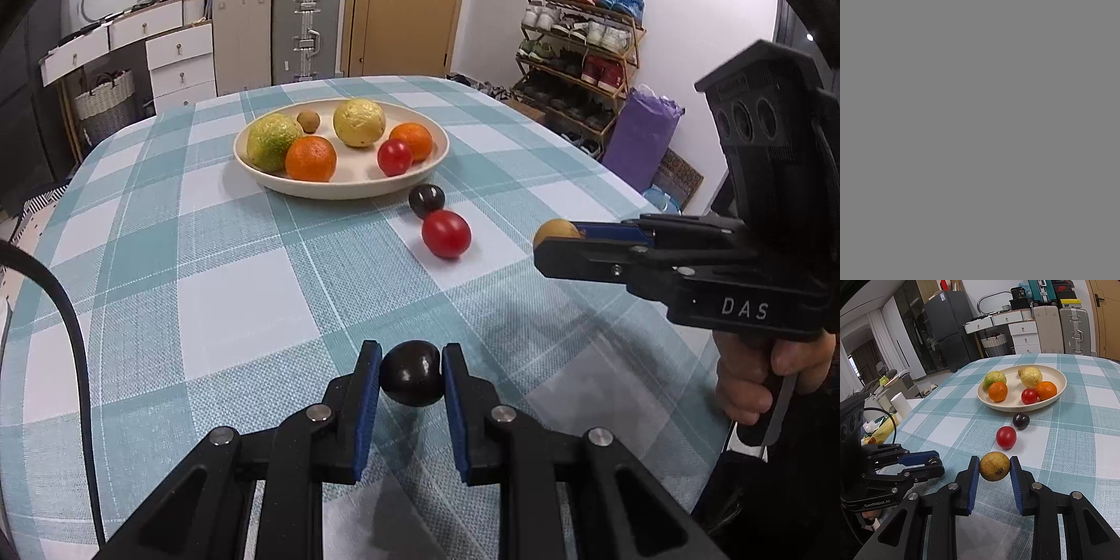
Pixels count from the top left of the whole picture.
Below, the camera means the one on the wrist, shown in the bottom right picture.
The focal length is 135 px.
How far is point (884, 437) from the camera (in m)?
0.437
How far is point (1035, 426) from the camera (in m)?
0.205
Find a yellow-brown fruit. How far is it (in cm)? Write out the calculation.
Location: (994, 466)
Edges: (994, 451), (994, 481)
Size in the image = 481 - 451 = 30 px
Actual size: about 2.6 cm
Depth = focal length * actual size / size in the image = 135 * 2.6 / 30 = 11.7 cm
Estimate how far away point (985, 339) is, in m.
1.498
